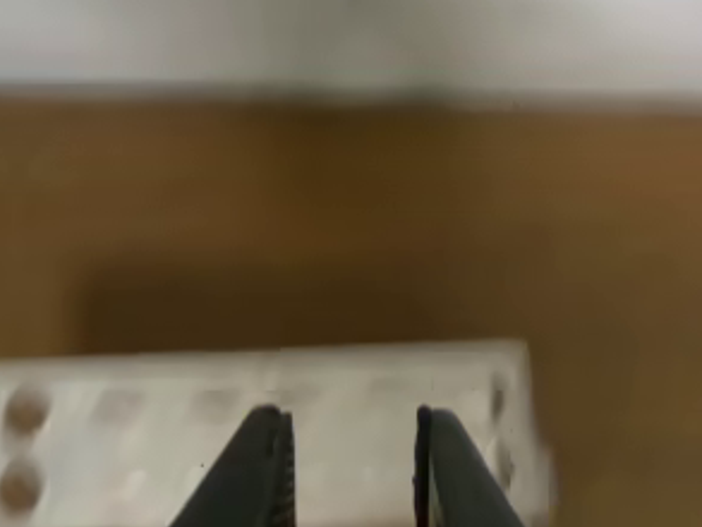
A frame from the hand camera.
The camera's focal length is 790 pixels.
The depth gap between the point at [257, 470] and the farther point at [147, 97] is 32.6cm.
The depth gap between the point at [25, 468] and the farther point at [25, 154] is 13.0cm.
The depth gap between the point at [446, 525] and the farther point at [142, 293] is 30.1cm.
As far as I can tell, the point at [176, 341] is 36.2cm from the camera.
